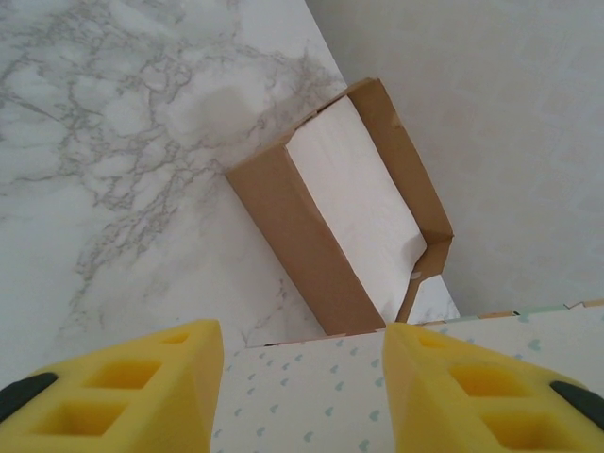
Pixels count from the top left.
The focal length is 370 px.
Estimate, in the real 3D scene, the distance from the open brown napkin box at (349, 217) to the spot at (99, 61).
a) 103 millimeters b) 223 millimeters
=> b
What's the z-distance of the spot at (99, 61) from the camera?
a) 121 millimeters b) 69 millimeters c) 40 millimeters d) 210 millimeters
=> d
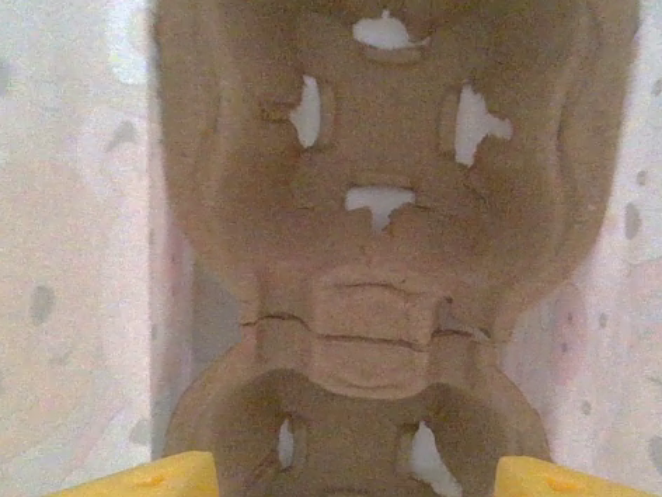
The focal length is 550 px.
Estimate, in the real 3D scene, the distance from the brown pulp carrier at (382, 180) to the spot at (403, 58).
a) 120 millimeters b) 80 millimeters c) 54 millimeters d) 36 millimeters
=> d
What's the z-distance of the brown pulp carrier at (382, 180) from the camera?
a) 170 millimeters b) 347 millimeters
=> a
